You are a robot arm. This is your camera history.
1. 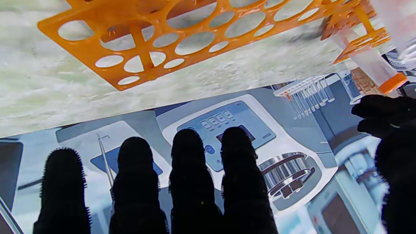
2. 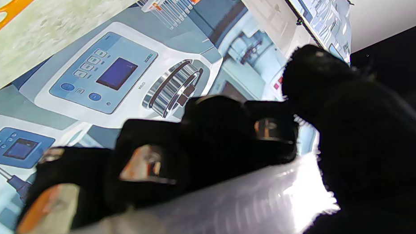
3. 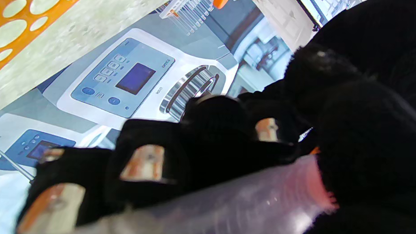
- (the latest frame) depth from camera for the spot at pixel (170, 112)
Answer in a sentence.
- That's 78.0 centimetres.
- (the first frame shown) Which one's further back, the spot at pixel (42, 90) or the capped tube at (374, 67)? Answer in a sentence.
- It would be the capped tube at (374, 67).
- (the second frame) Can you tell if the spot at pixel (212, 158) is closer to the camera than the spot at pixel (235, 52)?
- Yes.
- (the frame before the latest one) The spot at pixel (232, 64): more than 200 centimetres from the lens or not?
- No.
